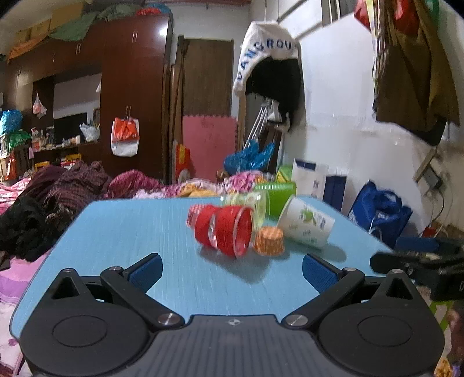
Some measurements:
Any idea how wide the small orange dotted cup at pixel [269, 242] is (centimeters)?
4.1 cm
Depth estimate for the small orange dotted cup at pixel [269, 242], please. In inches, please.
11.1 in
